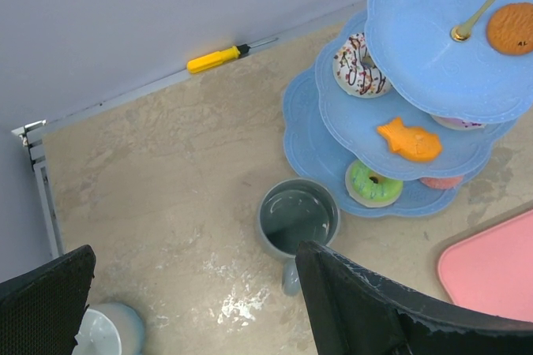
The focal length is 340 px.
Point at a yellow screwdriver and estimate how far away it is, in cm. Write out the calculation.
Location: (216, 58)
Opposite edges: (187, 68), (277, 37)
Apparent size = sqrt((277 - 187)**2 + (68 - 37)**2) = 95 px
Physical size ~ 14.6 cm
Depth = focal length * physical size / apparent size = 340 * 14.6 / 95 = 52.3 cm
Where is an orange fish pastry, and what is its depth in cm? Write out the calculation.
Location: (414, 142)
Opposite edges: (378, 126), (438, 155)
Apparent size = sqrt((438 - 378)**2 + (155 - 126)**2) = 67 px
Physical size ~ 6.4 cm
Depth = focal length * physical size / apparent size = 340 * 6.4 / 67 = 32.5 cm
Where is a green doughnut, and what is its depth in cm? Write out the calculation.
Location: (374, 189)
Opposite edges: (346, 175), (395, 199)
Apparent size = sqrt((395 - 346)**2 + (199 - 175)**2) = 55 px
Physical size ~ 6.5 cm
Depth = focal length * physical size / apparent size = 340 * 6.5 / 55 = 40.2 cm
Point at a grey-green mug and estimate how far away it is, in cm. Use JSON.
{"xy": [298, 212], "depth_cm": 44.1}
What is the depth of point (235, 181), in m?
0.48
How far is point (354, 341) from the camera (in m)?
0.09
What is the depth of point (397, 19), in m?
0.27
